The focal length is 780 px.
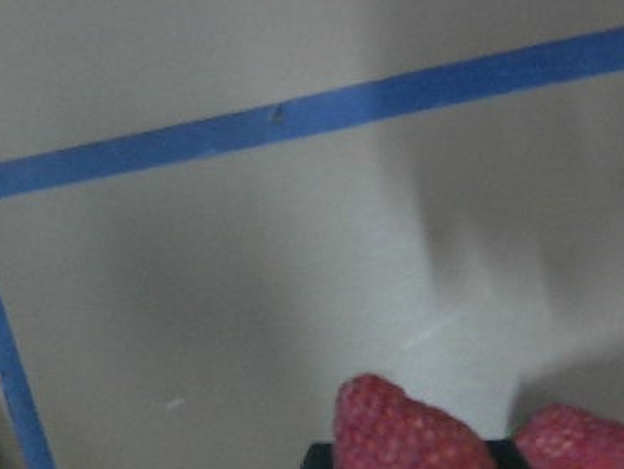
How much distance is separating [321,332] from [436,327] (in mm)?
31

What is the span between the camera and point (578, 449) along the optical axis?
0.577 feet

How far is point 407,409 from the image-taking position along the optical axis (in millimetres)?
133

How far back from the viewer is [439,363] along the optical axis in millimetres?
204

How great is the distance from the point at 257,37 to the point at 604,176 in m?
0.09

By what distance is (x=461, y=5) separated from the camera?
0.18m

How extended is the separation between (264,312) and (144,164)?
51 mm

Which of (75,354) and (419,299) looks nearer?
(419,299)

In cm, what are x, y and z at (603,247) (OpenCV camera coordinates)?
(7.1, 0.3, 18.6)

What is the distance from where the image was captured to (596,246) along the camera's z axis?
187 millimetres

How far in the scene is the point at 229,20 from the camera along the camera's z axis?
0.637 ft

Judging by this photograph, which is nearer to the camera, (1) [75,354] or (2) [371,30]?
(2) [371,30]

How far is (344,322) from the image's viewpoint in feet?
0.68

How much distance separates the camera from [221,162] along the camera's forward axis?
0.20 metres

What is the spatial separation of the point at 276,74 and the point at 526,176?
6.7 cm

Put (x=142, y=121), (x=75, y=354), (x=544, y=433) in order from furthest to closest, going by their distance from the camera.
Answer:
(x=75, y=354)
(x=142, y=121)
(x=544, y=433)

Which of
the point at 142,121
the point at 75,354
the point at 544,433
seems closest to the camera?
the point at 544,433

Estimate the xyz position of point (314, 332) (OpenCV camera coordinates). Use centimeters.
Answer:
(0.1, 2.6, 21.0)

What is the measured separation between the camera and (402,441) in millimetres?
127

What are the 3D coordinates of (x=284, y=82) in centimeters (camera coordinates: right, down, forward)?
(-0.7, -3.8, 19.5)

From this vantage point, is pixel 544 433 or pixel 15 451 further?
pixel 15 451

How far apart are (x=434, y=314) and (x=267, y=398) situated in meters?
0.05

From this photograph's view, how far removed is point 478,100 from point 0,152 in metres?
0.13
